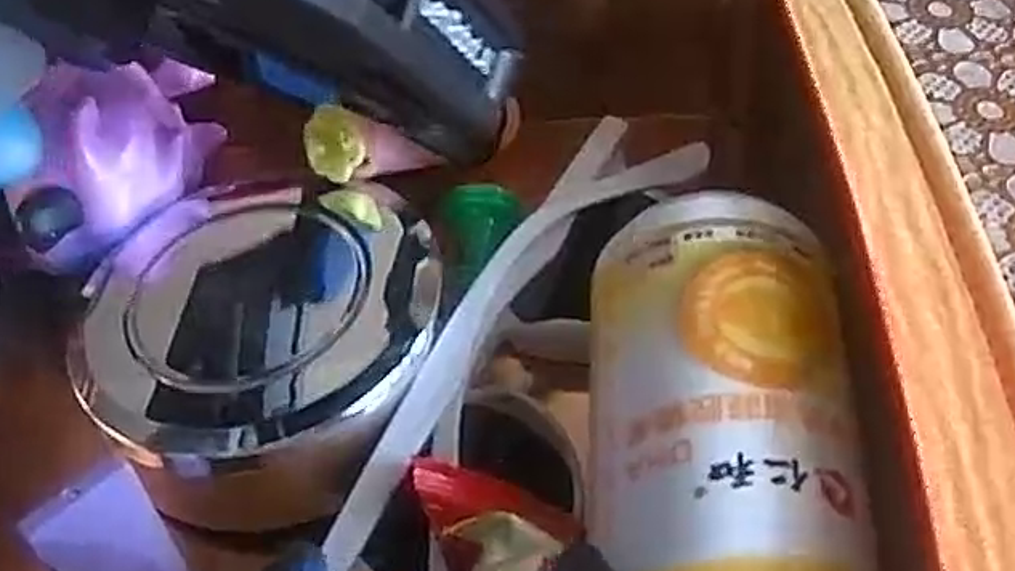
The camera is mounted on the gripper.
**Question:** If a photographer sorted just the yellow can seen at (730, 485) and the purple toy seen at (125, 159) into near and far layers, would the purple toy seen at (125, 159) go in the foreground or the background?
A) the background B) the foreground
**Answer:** A) the background

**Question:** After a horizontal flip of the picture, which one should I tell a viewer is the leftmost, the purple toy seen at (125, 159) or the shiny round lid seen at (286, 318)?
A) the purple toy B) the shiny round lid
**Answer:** B) the shiny round lid

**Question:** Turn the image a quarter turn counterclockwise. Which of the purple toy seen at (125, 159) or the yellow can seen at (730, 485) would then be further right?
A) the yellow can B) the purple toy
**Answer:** A) the yellow can

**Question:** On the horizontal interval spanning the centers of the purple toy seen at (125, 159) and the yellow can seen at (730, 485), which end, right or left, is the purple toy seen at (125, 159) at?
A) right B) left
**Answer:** B) left

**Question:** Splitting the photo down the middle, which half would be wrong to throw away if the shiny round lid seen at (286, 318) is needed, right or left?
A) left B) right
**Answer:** A) left

